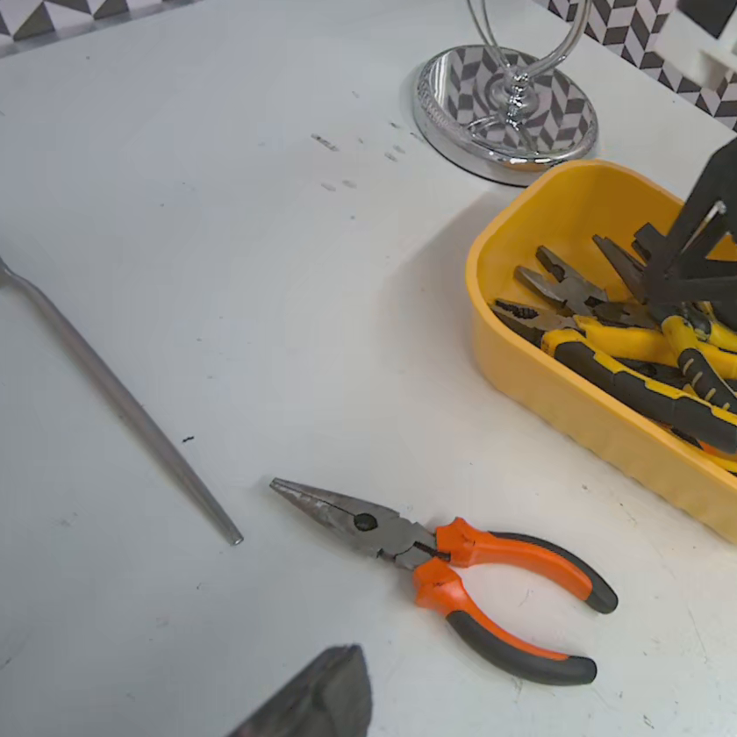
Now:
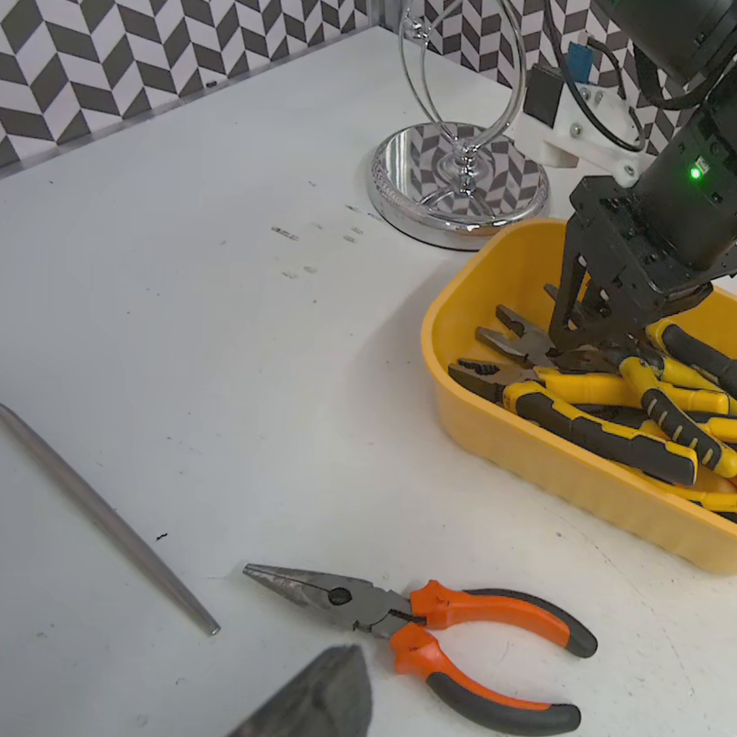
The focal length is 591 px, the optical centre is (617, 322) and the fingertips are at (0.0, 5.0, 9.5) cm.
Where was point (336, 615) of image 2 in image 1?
[361, 541]
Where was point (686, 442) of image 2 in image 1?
[729, 409]
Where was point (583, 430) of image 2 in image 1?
[625, 385]
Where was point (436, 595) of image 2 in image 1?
[462, 533]
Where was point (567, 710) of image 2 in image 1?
[583, 663]
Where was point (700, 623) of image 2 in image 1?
[719, 593]
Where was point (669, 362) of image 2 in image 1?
[716, 327]
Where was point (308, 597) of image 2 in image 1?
[334, 519]
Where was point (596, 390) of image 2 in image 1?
[635, 345]
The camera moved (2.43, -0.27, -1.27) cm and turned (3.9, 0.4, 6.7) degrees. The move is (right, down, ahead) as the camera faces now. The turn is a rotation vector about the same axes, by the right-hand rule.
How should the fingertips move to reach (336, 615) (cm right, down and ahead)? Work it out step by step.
In image 1: (361, 541)
Lens distortion: small
Corrected for the turn = (361, 541) rotated by (-3.9, -0.4, -6.7) degrees = (379, 619)
Parallax in x = 379 - 336 = 43 px
Pixels from centre = 379 - 617 = -238 px
Depth = (focal length * move right - pixels from centre * move ahead) / parallax = (591 * 2.43 - (-238) * (-1.27)) / 43 = (1436.13 - 302.26) / 43 = 1133.87 / 43 = 26.4 cm
Right of the camera: about -12.8 cm
Down from the camera: about 12.3 cm
Offset = (right, down, depth) - fingertips = (-12.8, 12.3, 26.4) - (0.0, 5.0, 9.5) = (-12.8, 7.3, 16.9) cm
Is that point where the fingertips would close? no
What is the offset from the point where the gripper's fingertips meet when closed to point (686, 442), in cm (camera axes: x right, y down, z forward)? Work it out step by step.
In image 1: (729, 409)
Lens distortion: small
Corrected for the turn = (729, 409) rotated by (-3.9, -0.4, -6.7) degrees = (738, 437)
Parallax in x = 738 - 686 = 52 px
Pixels from centre = 738 - 617 = 121 px
Depth = (focal length * move right - pixels from centre * move ahead) / parallax = (591 * 2.43 - 121 * (-1.27)) / 52 = (1436.13 - (-153.67)) / 52 = 1589.8 / 52 = 30.6 cm
Right of the camera: about 3.5 cm
Down from the camera: about 5.8 cm
Offset = (right, down, depth) - fingertips = (3.5, 5.8, 30.6) - (0.0, 5.0, 9.5) = (3.5, 0.8, 21.1) cm
Is that point where the fingertips would close? no
